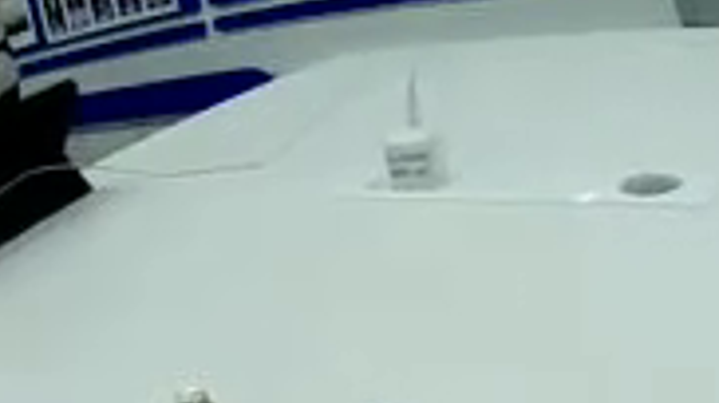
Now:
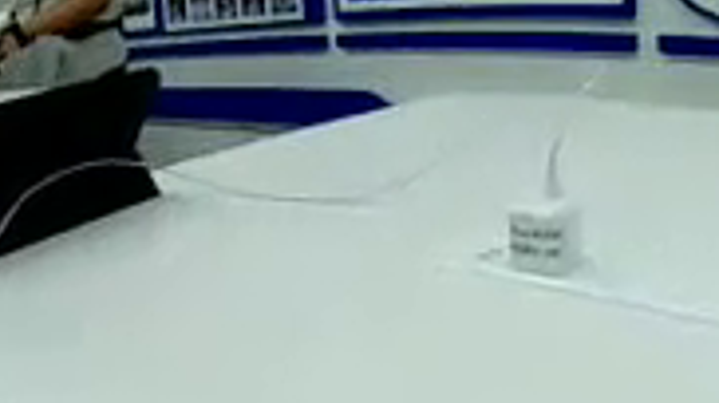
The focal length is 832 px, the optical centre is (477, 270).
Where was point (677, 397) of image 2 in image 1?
[523, 258]
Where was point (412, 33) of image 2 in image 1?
[284, 6]
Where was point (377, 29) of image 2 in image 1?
[250, 7]
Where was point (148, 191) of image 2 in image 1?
[81, 188]
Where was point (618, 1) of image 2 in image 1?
out of view
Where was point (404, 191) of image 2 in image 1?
[299, 148]
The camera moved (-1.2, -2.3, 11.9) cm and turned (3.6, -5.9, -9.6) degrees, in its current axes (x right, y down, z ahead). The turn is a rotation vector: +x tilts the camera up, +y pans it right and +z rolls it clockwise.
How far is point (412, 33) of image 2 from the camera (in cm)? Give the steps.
Match in image 1: (284, 6)
Lens distortion: too large to triangulate
Depth ≈ 272.8 cm
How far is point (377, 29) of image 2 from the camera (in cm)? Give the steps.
Match in image 1: (250, 7)
Lens distortion: too large to triangulate
Depth ≈ 282.1 cm
